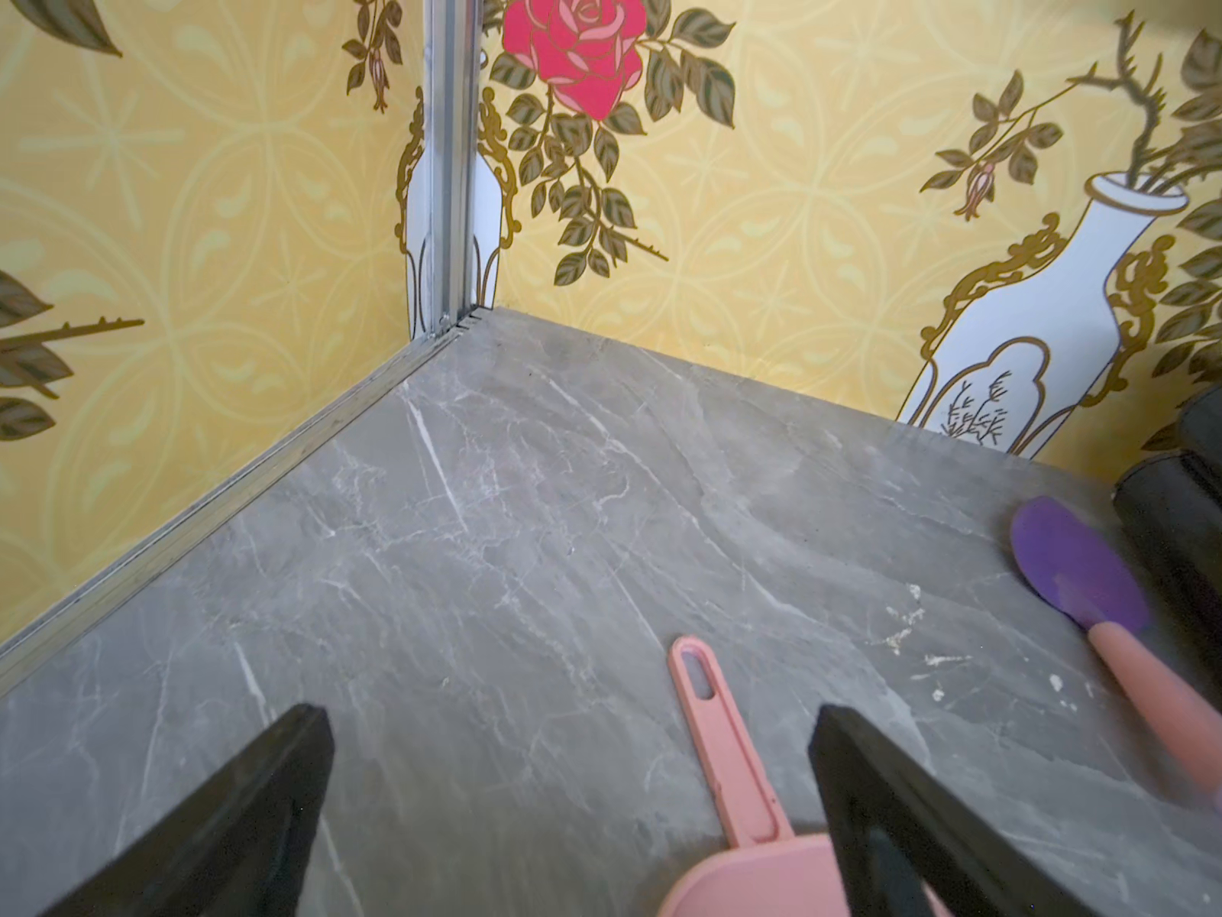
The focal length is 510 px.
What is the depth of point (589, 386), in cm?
44.1
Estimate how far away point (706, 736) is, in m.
0.209
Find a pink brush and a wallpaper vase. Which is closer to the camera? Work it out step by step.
Pink brush: pixel (1075, 571), depth: about 31.9 cm
Wallpaper vase: pixel (1025, 351), depth: about 44.3 cm
Depths: 31.9 < 44.3
Closer to the camera: pink brush
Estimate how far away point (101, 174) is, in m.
0.234
